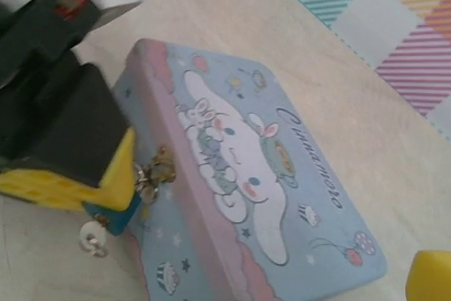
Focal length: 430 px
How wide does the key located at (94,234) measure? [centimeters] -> 1.3 cm
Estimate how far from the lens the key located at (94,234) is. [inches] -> 8.1 in
